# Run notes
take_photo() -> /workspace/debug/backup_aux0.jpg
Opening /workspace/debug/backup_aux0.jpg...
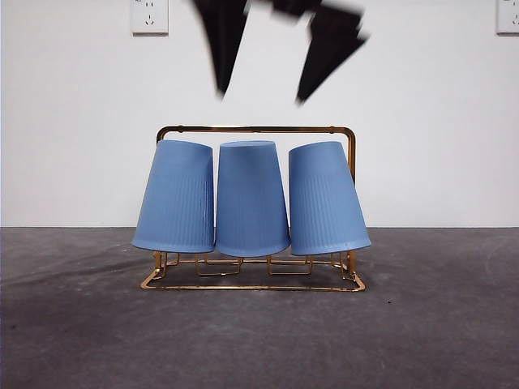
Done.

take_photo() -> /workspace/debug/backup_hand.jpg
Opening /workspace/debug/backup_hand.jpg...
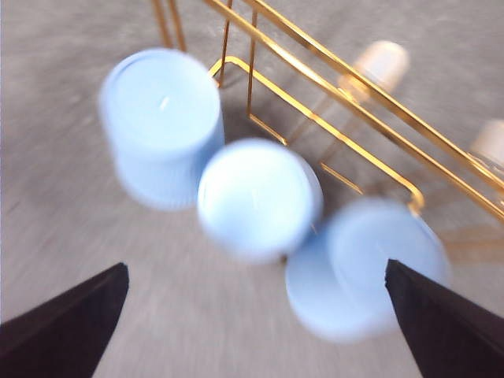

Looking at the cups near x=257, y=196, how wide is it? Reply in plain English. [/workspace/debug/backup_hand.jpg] About 60 millimeters.
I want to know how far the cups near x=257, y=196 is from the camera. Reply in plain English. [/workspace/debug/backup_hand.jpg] That's 174 millimeters.
